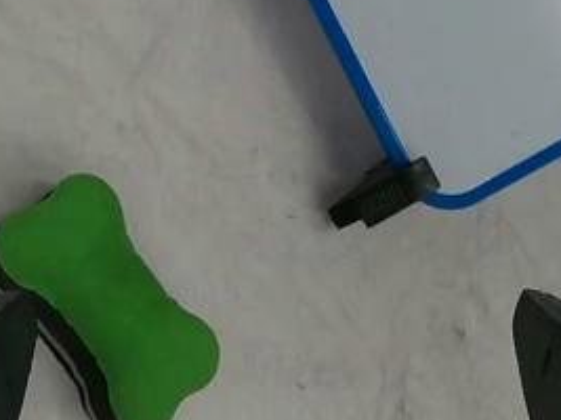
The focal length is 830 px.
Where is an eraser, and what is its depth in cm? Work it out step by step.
Location: (108, 307)
Edges: (29, 206), (174, 412)
Apparent size = √((174 − 29)² + (412 − 206)²) = 252 px
True size ≈ 7.0 cm
Distance from the camera = focal length × true size ÷ apparent size = 830 × 7.0 ÷ 252 = 23.1 cm
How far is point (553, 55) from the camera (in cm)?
30.3
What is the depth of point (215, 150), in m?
0.284
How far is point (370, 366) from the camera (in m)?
0.307
